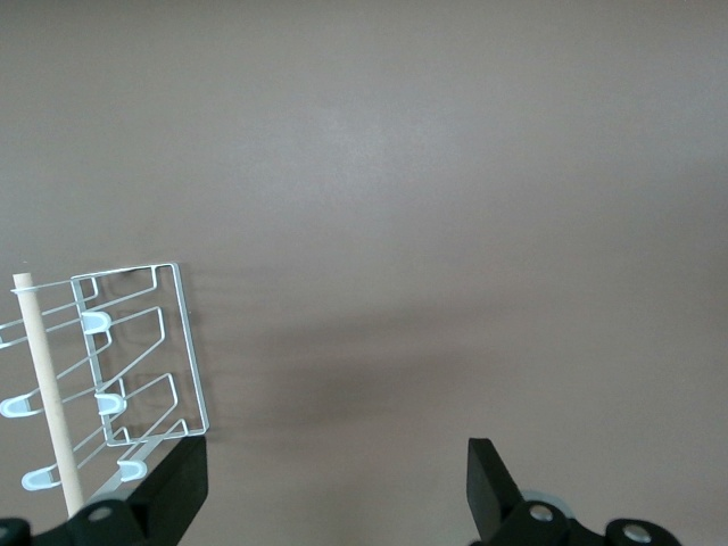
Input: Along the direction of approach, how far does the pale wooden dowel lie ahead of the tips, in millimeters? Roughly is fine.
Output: 203mm.
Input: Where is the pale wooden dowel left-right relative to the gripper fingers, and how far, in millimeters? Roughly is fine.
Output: Left 275mm.
